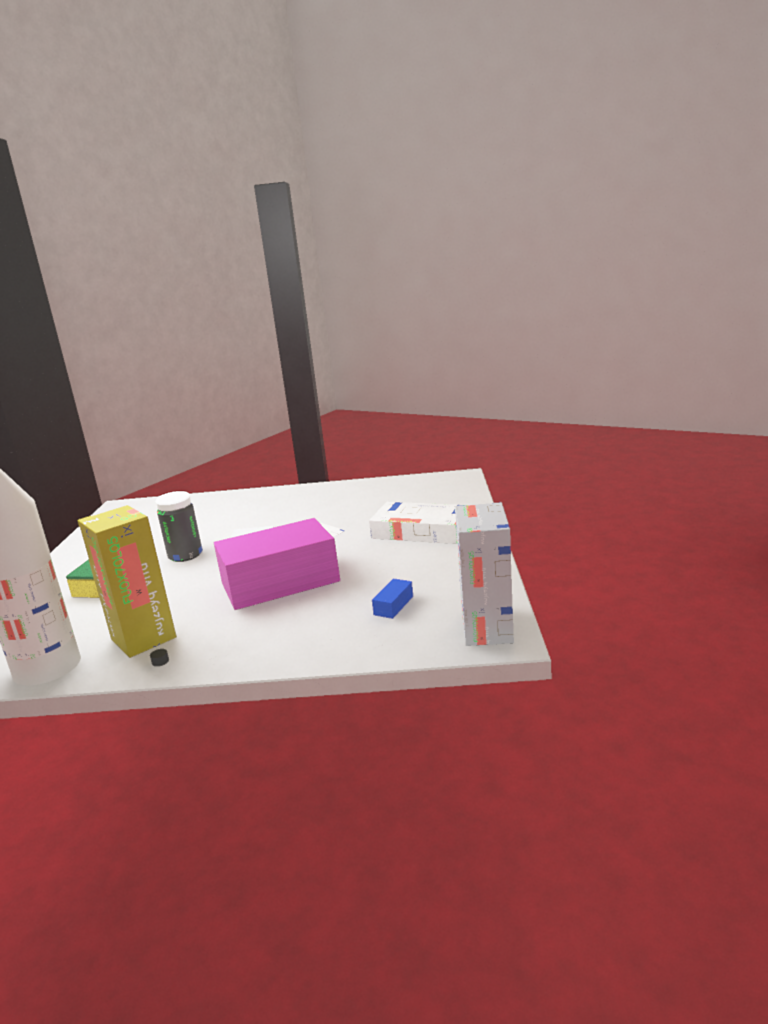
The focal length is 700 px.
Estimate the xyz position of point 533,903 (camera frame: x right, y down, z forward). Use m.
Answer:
(0.265, 0.693, 1.242)

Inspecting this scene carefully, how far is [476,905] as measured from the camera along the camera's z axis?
124.9 cm

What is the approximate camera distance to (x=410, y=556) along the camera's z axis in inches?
46.50

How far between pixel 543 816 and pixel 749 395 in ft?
9.271

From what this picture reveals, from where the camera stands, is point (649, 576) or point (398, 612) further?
point (649, 576)

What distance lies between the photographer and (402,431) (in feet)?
14.015

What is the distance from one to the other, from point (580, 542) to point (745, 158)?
201.2cm

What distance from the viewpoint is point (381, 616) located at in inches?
39.50

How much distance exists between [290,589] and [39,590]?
0.353 m

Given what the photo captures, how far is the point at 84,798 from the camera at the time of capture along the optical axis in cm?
159.6

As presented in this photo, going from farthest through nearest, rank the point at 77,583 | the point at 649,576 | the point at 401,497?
the point at 649,576, the point at 401,497, the point at 77,583

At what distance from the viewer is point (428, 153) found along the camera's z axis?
3.963 metres

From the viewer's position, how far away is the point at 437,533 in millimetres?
1214

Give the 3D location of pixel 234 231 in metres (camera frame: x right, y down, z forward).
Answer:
(-0.855, -1.604, 4.012)

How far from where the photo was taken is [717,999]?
1.063 m

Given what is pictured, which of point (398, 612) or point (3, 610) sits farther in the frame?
point (398, 612)

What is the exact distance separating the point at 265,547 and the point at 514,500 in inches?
82.52
